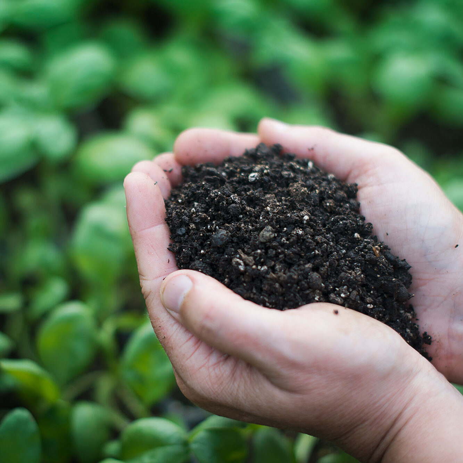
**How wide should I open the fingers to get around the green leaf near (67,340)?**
approx. 32mm

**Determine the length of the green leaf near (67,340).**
approx. 45mm

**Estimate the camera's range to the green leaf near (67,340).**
approx. 282mm

